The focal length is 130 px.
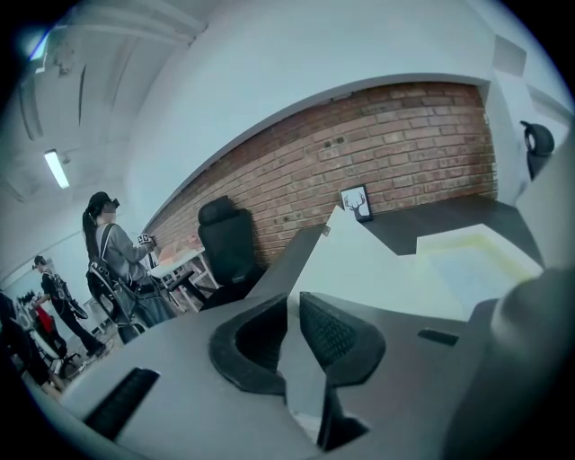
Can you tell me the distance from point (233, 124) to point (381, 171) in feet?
2.84

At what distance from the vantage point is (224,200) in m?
0.96

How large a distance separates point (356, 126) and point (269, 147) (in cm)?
50.8

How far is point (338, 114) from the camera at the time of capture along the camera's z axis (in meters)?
0.56

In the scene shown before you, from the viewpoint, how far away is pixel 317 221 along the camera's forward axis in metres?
0.83

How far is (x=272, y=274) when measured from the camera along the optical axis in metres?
0.49

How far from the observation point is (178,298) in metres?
1.74

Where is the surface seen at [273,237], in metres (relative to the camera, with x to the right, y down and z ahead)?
(-0.123, 0.068, 0.997)

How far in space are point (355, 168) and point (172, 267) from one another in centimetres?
166.6

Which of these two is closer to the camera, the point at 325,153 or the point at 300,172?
the point at 325,153

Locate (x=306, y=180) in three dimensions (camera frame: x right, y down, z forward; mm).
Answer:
(98, -284, 762)

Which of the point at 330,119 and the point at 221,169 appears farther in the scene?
the point at 221,169

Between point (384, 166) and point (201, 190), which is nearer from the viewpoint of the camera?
point (384, 166)

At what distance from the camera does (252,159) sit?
2.721 feet

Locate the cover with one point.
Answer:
[377,270]

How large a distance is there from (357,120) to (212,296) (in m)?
1.47

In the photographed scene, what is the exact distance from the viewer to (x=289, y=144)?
28.08 inches

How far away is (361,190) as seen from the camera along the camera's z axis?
2.158ft
